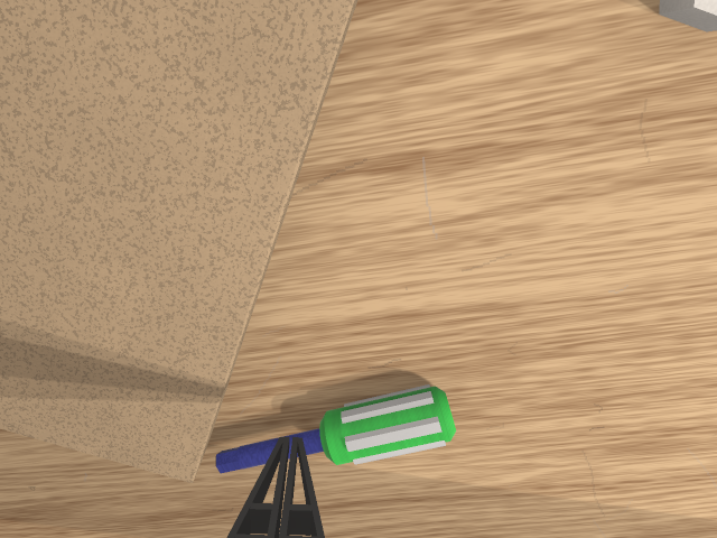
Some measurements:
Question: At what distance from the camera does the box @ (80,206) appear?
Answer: 0.122 meters

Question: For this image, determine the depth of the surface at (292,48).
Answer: 0.107 meters

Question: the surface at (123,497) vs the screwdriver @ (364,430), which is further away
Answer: The surface at (123,497)

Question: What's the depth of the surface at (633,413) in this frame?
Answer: 0.180 meters

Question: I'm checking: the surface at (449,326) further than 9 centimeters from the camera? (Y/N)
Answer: Y

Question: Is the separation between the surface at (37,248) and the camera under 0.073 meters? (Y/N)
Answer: N

